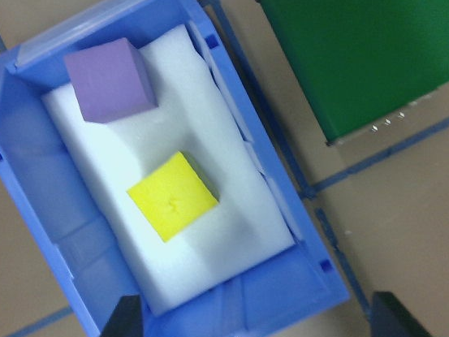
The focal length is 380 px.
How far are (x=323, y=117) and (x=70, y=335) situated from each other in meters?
0.38

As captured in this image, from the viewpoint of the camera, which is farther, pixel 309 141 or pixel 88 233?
pixel 309 141

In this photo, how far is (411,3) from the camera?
33.7cm

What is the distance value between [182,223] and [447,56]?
28.7cm

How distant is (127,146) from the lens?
40.4 cm

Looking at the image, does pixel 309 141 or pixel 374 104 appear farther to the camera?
pixel 309 141

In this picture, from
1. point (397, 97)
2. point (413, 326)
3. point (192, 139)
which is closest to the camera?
point (413, 326)

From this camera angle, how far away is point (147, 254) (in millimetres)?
407

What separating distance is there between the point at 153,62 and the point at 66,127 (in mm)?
116

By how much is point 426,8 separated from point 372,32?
0.174ft

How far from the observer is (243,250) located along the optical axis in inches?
15.87

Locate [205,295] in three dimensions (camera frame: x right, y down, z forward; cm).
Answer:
(-2.0, 13.4, 39.8)

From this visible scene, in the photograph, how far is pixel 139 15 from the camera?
35.9 cm

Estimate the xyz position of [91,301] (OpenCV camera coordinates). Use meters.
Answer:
(-0.111, 0.111, 0.314)

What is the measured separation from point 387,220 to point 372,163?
67 millimetres

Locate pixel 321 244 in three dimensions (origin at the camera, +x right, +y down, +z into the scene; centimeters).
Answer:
(7.6, 5.9, 29.2)

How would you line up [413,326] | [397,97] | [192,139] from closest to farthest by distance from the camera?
[413,326], [397,97], [192,139]

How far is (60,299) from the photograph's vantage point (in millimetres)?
438

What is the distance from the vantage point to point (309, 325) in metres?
0.43

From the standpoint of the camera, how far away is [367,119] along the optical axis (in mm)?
346

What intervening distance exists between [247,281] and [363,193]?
16.4 cm

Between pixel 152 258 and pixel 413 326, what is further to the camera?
pixel 152 258

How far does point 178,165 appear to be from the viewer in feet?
1.15
